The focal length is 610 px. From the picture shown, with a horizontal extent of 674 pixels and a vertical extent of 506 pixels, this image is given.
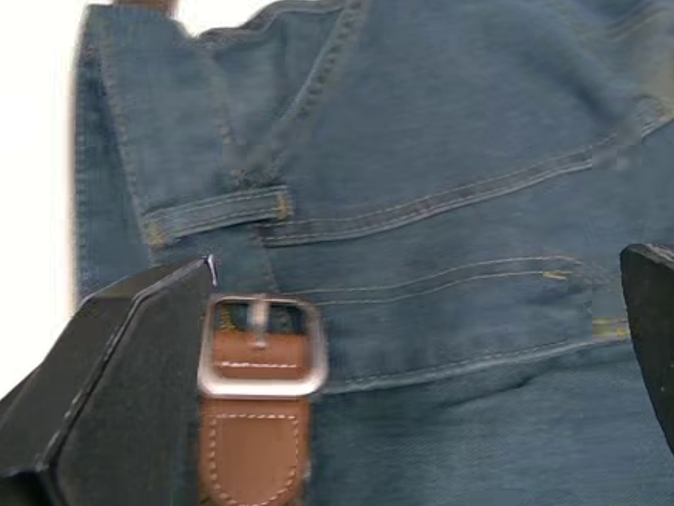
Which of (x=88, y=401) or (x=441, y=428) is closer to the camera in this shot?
(x=88, y=401)

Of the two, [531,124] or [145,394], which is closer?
[145,394]

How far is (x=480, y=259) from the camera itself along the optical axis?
245 mm

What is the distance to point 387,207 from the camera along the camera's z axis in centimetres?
25.5

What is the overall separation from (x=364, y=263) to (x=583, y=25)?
0.650ft

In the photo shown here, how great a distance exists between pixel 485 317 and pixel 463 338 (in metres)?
0.013

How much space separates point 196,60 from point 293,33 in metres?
0.048

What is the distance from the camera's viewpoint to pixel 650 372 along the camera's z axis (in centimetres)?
8.9

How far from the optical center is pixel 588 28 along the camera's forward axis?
319 millimetres

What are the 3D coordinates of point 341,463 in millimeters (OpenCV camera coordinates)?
(2, 67, 199)

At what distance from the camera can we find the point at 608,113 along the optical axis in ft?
0.941

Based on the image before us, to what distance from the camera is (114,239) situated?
0.734 feet

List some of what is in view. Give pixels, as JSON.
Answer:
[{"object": "buckle", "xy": [259, 346]}]

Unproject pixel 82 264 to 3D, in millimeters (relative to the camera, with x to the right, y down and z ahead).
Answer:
(-89, 4, 222)

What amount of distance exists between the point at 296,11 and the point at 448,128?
94mm

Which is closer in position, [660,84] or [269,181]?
[269,181]

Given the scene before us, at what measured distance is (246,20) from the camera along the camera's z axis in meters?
0.288

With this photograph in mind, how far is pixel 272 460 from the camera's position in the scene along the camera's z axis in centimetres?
18.8
